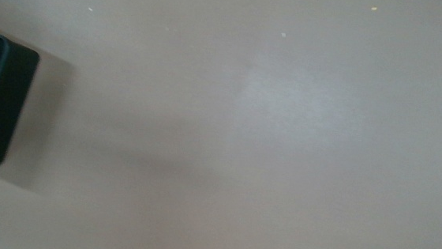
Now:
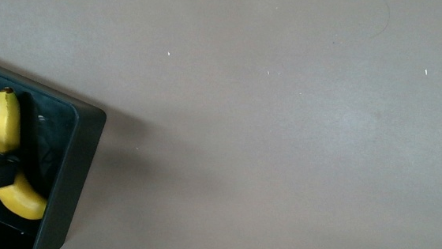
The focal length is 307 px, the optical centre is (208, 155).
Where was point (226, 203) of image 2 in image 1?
[133, 132]
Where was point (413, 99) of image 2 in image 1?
[275, 56]
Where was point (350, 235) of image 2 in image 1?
[228, 160]
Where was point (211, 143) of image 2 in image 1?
[122, 83]
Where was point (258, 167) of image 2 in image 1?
[158, 104]
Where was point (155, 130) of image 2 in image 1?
[79, 71]
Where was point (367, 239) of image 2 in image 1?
[241, 164]
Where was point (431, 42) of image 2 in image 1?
[287, 13]
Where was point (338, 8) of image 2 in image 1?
out of view
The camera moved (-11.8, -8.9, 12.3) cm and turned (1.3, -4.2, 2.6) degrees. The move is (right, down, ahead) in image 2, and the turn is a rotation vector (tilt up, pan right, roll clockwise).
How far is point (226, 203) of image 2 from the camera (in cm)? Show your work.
In image 1: (133, 132)
Lens distortion: small
With the camera's turn undone = (133, 132) rotated by (-1.3, 4.2, -2.6) degrees = (156, 142)
Disparity in x = 156 - 226 = -70 px
Pixels from centre = 156 - 208 = -52 px
Depth = (focal length × move right - pixels from centre × move ahead) / disparity = (307 × (-11.8) - (-52) × 12.3) / (-70) = (-3622.6 - (-639.6)) / (-70) = -2983 / (-70) = 42.6 cm
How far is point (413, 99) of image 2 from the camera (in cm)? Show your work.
In image 1: (275, 56)
Lens distortion: small
With the camera's turn undone = (275, 56) rotated by (-1.3, 4.2, -2.6) degrees = (294, 58)
Disparity in x = 294 - 413 = -119 px
Pixels from centre = 294 - 208 = 86 px
Depth = (focal length × move right - pixels from centre × move ahead) / disparity = (307 × (-11.8) - 86 × 12.3) / (-119) = (-3622.6 - 1057.8) / (-119) = -4680.4 / (-119) = 39.3 cm
